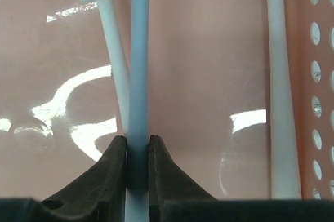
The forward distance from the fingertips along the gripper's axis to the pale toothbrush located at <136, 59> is 0.6 centimetres.
